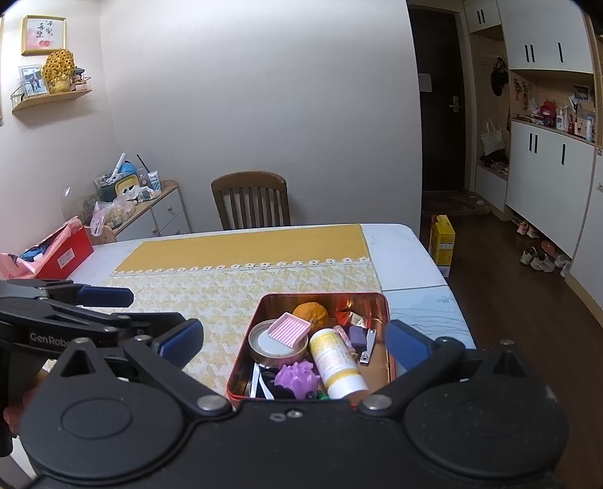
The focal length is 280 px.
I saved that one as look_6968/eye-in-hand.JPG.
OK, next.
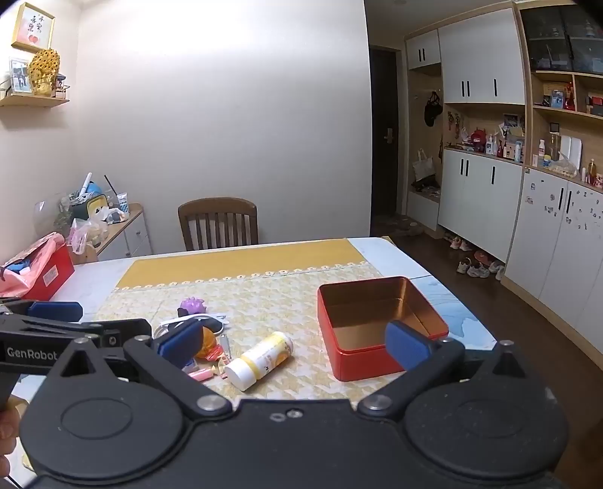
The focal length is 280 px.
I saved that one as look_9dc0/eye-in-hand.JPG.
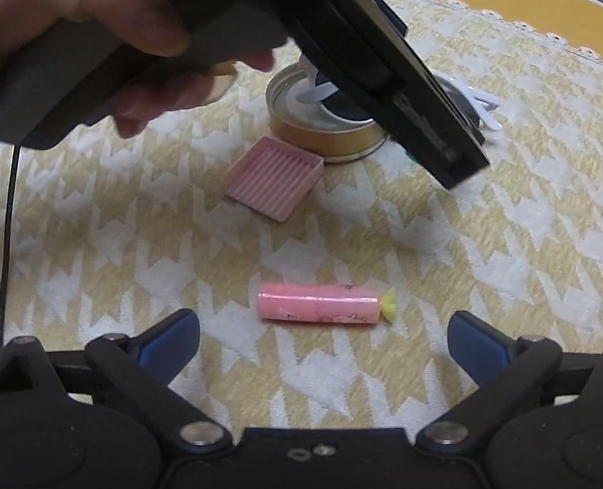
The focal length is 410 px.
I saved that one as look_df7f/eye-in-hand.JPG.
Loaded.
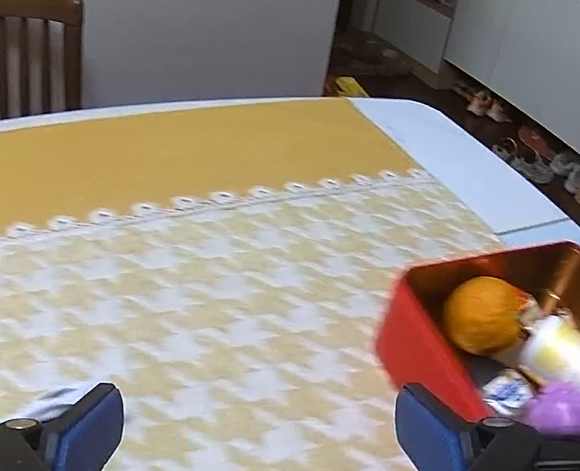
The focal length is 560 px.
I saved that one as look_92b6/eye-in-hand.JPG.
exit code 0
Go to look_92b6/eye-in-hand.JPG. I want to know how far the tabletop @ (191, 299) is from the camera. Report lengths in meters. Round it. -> 0.4 metres
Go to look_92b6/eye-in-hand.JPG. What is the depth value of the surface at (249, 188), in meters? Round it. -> 0.5 metres
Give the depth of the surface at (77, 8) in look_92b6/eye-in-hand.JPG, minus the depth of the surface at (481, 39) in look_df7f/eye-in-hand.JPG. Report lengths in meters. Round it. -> 0.6 metres
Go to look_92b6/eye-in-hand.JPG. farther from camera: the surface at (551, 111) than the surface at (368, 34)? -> nope
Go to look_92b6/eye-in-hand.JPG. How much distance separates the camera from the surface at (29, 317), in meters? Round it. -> 0.4 metres
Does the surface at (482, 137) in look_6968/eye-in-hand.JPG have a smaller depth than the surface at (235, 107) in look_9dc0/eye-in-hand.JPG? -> nope
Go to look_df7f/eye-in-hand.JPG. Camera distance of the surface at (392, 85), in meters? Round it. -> 0.1 metres
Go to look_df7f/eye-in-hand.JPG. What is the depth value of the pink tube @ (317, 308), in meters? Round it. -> 0.2 metres
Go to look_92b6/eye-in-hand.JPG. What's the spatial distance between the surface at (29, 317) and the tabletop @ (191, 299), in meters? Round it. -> 0.1 metres
